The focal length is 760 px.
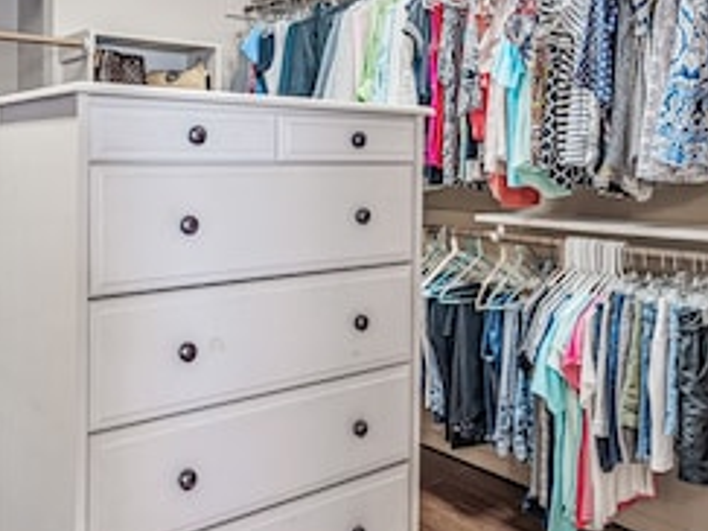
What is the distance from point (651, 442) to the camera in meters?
2.35

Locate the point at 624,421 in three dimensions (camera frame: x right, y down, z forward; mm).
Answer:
(751, 425, 2386)

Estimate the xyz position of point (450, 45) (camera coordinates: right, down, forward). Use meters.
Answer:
(0.34, -0.83, 2.81)

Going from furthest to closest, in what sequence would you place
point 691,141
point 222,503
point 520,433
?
point 520,433, point 691,141, point 222,503

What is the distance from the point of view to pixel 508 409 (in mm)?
2656

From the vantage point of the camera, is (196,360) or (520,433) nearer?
(196,360)

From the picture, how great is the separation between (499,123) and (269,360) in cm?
140

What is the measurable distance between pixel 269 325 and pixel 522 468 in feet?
6.31

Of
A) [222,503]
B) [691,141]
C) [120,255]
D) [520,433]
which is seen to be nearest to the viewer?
[120,255]

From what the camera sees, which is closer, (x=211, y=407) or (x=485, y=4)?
(x=211, y=407)

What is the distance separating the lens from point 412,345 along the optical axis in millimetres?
1914

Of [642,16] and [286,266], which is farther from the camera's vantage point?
[642,16]

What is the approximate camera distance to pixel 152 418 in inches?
56.0

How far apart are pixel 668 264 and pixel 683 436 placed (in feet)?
2.06

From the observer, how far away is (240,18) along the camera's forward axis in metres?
3.93

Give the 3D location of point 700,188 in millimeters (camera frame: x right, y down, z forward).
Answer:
(1127, -280, 2702)

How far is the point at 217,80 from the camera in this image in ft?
12.9

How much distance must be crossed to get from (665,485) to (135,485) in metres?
2.07

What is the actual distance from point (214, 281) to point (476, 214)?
6.40 ft

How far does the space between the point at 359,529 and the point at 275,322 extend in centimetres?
56

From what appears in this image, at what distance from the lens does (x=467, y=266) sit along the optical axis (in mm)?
3003

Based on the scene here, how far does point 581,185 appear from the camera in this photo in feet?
8.38

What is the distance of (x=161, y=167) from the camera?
1.36 meters
